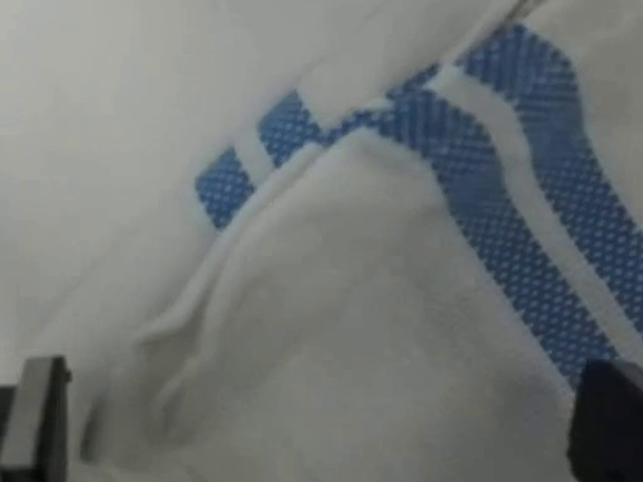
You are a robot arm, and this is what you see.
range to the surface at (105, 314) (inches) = 7.4
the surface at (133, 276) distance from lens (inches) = 7.3
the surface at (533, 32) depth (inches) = 6.6
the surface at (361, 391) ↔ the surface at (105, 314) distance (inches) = 2.1
